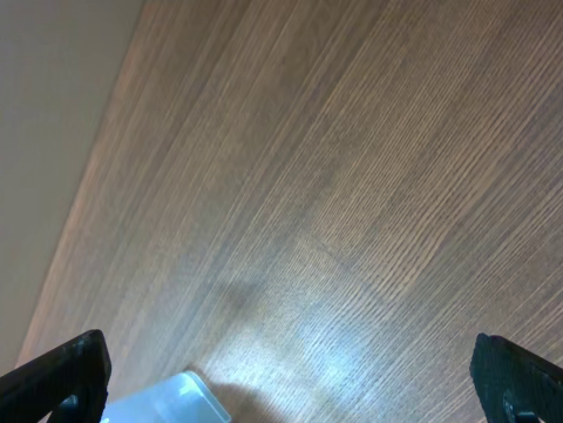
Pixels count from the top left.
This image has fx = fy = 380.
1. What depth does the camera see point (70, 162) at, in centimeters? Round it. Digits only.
47
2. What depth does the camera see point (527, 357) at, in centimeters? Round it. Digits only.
7
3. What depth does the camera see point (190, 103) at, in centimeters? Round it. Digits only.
39
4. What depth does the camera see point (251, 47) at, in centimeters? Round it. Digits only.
35
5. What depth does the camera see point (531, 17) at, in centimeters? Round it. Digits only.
24
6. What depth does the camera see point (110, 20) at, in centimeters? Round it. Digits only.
41
